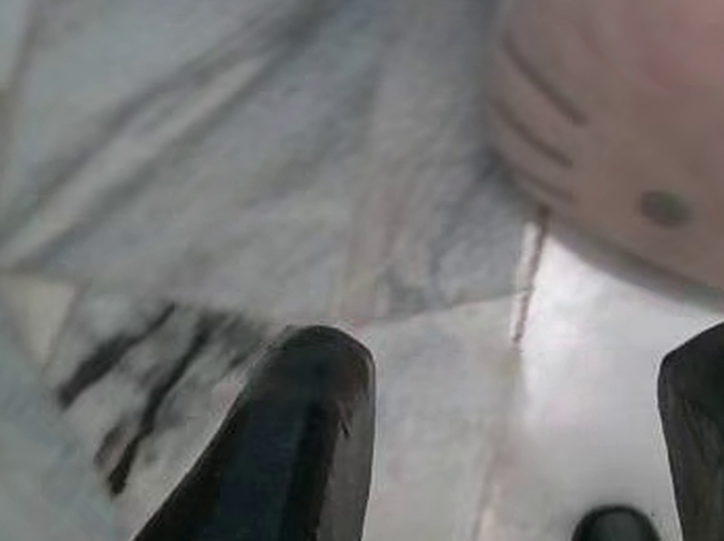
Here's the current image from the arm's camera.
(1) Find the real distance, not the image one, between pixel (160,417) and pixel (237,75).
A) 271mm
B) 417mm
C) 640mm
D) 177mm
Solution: A) 271mm
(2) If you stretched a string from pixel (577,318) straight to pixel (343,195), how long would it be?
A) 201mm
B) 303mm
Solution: A) 201mm
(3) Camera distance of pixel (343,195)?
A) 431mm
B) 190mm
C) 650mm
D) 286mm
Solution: C) 650mm
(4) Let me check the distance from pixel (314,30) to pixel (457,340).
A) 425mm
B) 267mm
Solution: B) 267mm
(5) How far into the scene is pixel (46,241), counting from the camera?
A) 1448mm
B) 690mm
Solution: B) 690mm
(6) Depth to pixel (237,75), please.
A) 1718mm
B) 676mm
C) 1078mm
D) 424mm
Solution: B) 676mm
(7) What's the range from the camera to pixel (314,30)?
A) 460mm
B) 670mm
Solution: B) 670mm
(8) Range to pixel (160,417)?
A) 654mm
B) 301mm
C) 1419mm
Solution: A) 654mm
